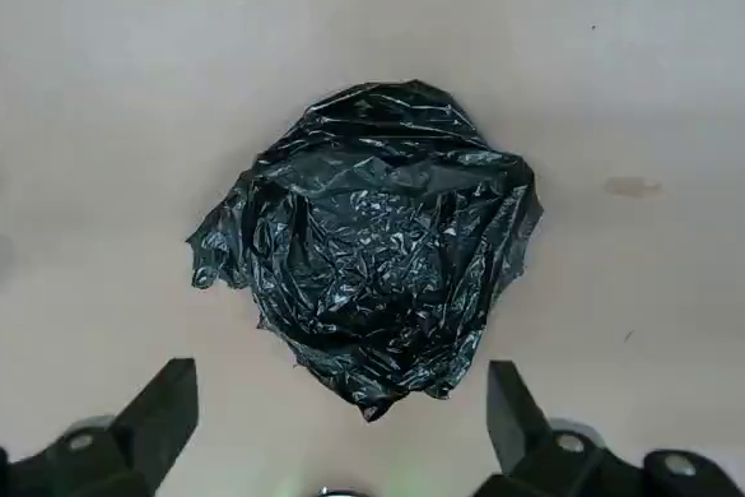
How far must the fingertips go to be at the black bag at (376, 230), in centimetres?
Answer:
44.2cm
